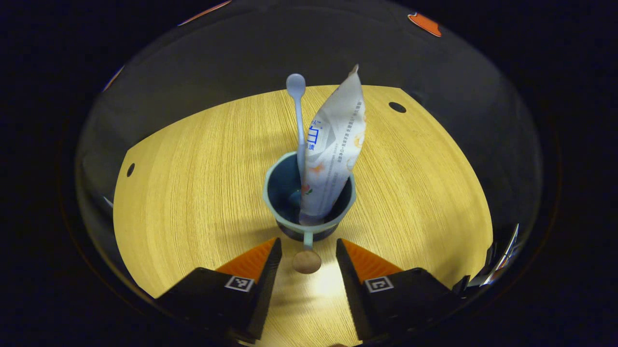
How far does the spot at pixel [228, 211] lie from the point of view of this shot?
About 217 millimetres.
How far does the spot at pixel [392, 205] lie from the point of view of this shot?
About 220 millimetres.
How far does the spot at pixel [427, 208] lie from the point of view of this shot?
About 215 millimetres.
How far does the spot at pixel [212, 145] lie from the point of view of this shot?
About 293 millimetres.
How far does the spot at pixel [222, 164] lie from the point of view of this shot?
About 265 millimetres.
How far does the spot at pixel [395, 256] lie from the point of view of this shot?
About 179 millimetres.
